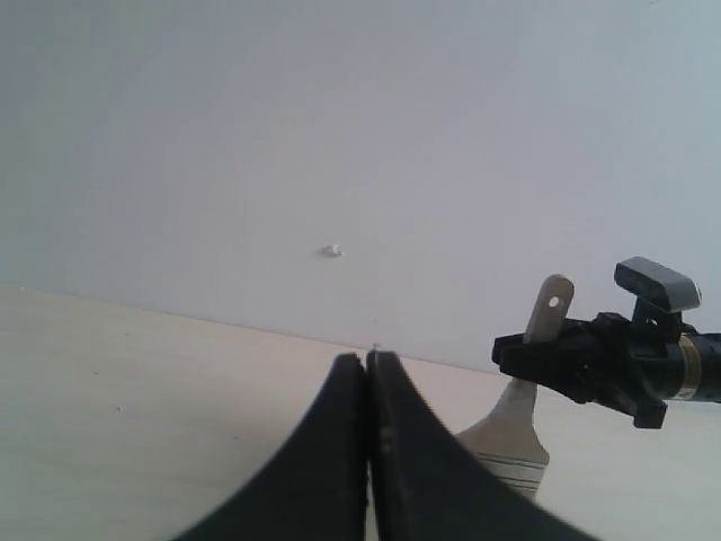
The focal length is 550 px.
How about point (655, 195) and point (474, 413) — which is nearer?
point (474, 413)

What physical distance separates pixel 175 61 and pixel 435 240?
380 mm

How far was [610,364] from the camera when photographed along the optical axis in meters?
0.389

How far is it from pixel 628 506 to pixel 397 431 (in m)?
0.624

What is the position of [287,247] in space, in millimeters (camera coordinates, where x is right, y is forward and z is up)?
(-90, 701, -2)

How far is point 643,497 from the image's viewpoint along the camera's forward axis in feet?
2.004

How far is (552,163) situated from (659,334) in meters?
0.372

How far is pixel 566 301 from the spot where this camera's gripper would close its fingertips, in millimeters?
319

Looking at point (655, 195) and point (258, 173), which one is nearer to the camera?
point (258, 173)

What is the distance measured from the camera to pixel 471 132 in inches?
27.30

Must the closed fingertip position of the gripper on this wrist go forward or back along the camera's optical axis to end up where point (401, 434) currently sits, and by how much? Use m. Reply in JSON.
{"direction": "back", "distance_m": 0.037}

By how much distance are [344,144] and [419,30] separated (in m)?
0.156

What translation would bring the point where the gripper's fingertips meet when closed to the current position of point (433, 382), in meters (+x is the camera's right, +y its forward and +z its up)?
(0.097, 0.611, -0.149)

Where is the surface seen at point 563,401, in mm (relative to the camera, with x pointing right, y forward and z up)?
(293, 798, -223)

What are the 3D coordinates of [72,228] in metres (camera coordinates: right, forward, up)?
(-0.331, 0.648, 0.020)

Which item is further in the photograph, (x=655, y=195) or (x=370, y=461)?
(x=655, y=195)

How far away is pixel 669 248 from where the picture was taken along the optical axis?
0.802 m

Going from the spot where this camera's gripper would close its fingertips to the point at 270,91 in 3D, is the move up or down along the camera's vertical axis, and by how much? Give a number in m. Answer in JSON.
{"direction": "up", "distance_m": 0.208}

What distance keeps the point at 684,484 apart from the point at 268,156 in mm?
633

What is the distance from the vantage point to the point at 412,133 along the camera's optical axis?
681 mm

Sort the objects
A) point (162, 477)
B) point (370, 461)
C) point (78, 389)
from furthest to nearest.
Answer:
point (78, 389) > point (162, 477) > point (370, 461)

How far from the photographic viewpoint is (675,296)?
384mm

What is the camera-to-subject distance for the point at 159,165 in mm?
641

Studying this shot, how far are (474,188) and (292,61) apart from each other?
0.278m

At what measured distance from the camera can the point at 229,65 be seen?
0.619 metres

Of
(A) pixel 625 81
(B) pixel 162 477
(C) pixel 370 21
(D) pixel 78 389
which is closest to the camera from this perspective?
(B) pixel 162 477

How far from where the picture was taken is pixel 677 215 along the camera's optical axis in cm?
78.6
